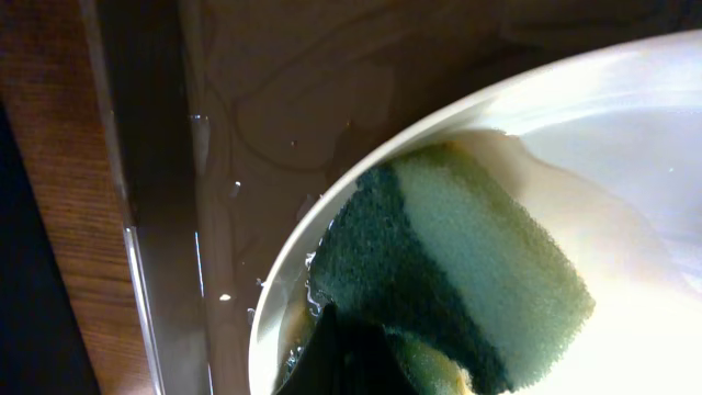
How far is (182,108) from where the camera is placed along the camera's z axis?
98 mm

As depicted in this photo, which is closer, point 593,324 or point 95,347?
point 593,324

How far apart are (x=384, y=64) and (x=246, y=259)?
7.3 cm

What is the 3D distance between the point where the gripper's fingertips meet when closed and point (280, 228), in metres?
0.03

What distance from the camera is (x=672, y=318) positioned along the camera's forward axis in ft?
0.31

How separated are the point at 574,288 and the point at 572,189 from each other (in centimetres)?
2.4

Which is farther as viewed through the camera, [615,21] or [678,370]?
[678,370]

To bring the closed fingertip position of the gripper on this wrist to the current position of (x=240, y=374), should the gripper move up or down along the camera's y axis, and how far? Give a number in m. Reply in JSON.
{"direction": "down", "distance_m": 0.034}

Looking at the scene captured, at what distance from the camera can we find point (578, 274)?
0.309 ft

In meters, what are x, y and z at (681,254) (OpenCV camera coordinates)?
(0.082, 0.014, 0.088)

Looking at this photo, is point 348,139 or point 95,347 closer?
point 348,139

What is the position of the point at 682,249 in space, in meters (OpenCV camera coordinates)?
(0.082, 0.013, 0.087)

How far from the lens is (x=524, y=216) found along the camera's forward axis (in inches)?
3.37

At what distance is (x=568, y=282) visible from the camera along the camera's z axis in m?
0.09

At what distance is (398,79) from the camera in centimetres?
8.5

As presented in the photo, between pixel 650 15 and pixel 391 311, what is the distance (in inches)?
3.19

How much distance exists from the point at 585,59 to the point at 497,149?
2.5cm

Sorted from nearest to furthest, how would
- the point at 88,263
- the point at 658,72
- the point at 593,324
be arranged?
the point at 658,72, the point at 593,324, the point at 88,263

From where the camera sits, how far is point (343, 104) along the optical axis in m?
0.09

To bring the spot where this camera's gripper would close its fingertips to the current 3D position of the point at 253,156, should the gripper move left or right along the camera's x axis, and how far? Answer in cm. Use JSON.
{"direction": "left", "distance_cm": 2.7}

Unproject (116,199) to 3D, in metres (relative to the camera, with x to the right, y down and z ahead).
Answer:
(-0.079, 0.000, 0.118)

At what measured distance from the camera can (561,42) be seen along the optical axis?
0.08 metres

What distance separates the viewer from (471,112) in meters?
0.08

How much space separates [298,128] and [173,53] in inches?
1.47

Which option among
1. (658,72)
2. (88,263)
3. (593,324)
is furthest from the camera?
(88,263)

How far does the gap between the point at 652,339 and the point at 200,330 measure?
0.14 meters

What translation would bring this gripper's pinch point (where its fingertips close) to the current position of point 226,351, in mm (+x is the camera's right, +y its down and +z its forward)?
(-46, 24, 37)
